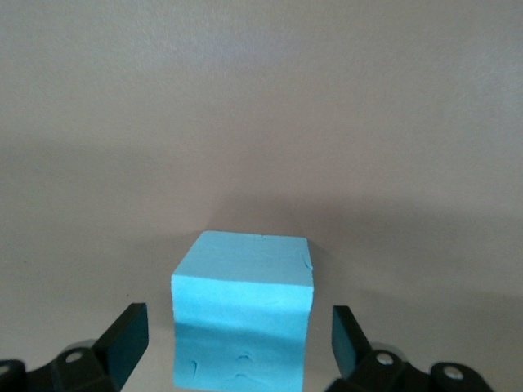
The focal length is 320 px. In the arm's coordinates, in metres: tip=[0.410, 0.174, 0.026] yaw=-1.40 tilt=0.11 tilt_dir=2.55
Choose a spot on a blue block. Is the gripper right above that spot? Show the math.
Blue block: pixel (242, 287)
Spot straight below the gripper: (242, 312)
Gap right in the picture ≈ 0.004 m
Gap up in the picture ≈ 0.028 m
Picture right, in the arm's axes = (cos(yaw), sin(yaw)) = (cos(-1.40), sin(-1.40)) = (0.170, -0.985)
Picture up, in the arm's axes = (-sin(yaw), cos(yaw)) = (0.985, 0.170)
Move = gap right × picture right + gap up × picture up = 0.004 × (0.170, -0.985) + 0.028 × (0.985, 0.170) = (0.028, 0.001) m
Goal = tip + move = (0.410, 0.174) + (0.028, 0.001) = (0.438, 0.175) m
Distance to move = √(0.028² + 0.001²) = 0.028 m
Lined up (within 0.02 m)? 0.028 ≥ 0.02, so no
